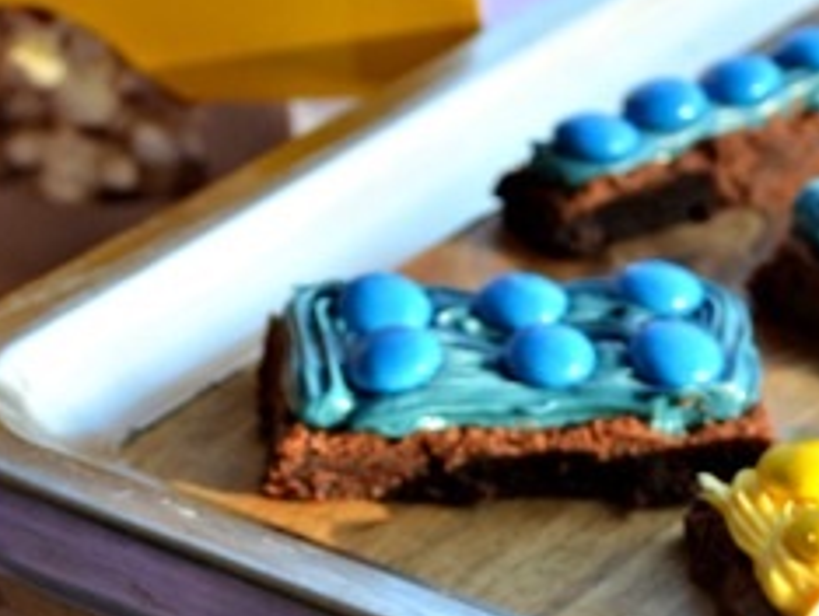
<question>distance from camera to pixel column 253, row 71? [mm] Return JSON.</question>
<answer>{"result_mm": 754}</answer>
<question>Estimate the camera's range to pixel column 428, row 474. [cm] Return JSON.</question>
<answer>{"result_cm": 65.1}</answer>
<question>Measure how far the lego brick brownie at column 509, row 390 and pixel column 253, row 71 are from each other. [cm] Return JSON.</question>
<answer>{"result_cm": 12.6}</answer>
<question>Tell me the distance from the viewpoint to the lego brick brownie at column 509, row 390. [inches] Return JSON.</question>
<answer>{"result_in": 25.7}</answer>
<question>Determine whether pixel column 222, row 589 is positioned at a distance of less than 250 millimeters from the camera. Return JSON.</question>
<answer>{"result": false}</answer>
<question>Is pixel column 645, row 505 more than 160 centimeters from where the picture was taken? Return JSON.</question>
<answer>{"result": false}</answer>
